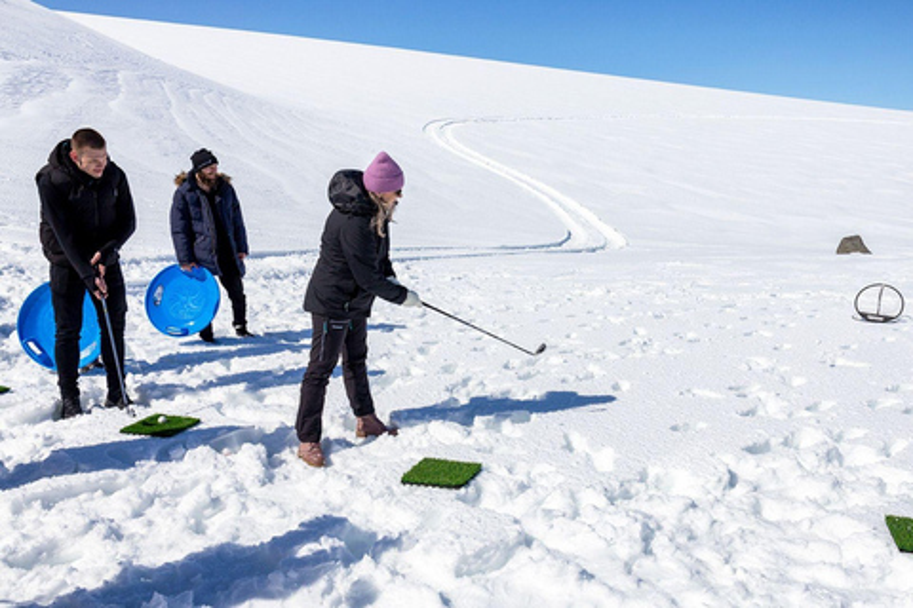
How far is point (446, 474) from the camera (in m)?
3.404
